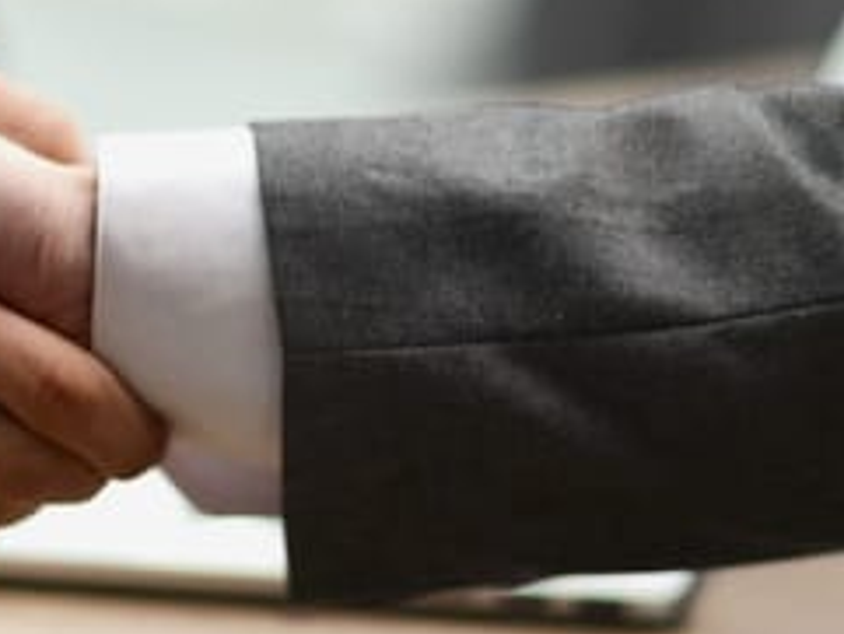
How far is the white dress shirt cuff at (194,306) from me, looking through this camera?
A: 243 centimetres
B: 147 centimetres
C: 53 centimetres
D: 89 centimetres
D
